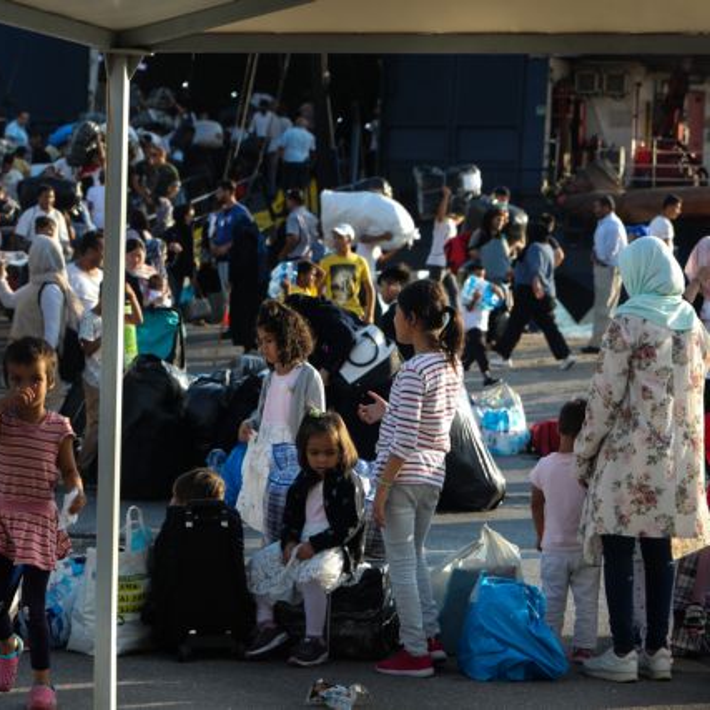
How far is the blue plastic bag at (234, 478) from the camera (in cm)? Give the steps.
Edges: (238, 442), (228, 504)
Physical span ≈ 34.6 cm
Span in pixels = √((238 - 228)² + (504 - 442)²) = 63 px
Focal length ≈ 3570 px
Depth = focal length · physical span / span in pixels = 3570 · 34.6 / 63 = 1960.7 cm
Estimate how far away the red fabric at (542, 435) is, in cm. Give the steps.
Edges: (544, 420), (544, 455)
Physical span ≈ 25.4 cm
Span in pixels = 455 - 420 = 35 px
Depth = focal length · physical span / span in pixels = 3570 · 25.4 / 35 = 2590.8 cm
